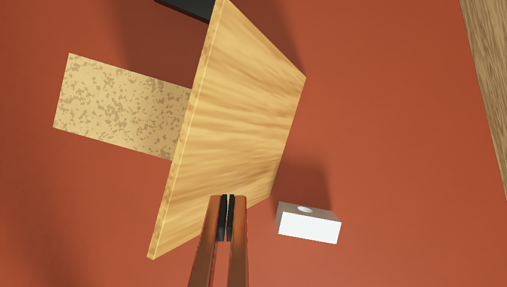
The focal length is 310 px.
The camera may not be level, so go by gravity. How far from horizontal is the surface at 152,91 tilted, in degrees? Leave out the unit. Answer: 0
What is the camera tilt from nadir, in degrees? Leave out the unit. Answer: 8
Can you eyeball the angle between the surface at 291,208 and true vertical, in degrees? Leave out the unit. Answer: 0
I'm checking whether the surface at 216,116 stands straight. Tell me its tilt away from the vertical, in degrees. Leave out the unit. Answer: 24
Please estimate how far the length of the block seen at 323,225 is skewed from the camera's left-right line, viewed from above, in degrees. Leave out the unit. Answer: 11
